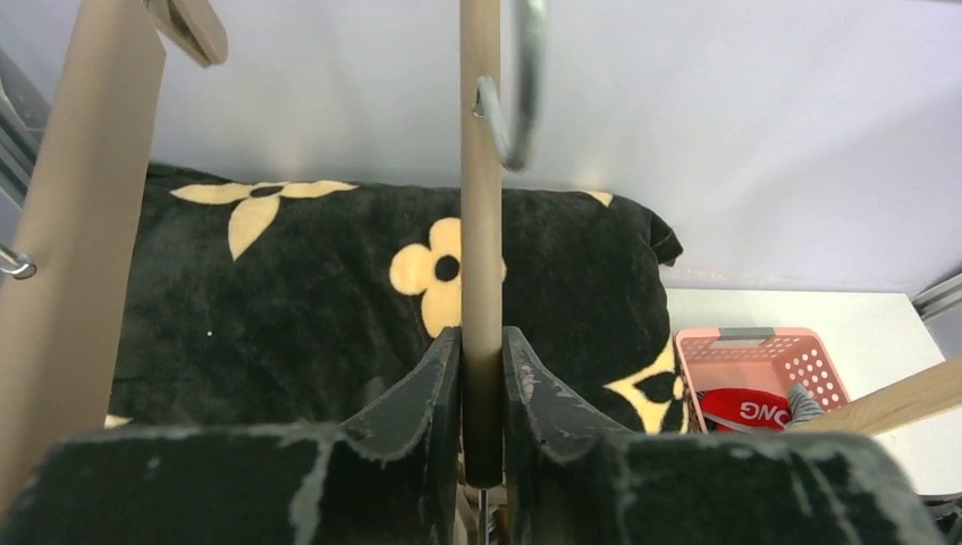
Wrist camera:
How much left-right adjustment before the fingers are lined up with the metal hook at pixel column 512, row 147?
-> right by 0.8 centimetres
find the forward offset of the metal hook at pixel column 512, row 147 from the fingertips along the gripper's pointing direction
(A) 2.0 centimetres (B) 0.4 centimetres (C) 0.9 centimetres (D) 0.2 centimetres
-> (A) 2.0 centimetres
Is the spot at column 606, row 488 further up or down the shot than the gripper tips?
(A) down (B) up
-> (A) down
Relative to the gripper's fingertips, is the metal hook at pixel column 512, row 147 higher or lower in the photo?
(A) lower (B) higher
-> (B) higher
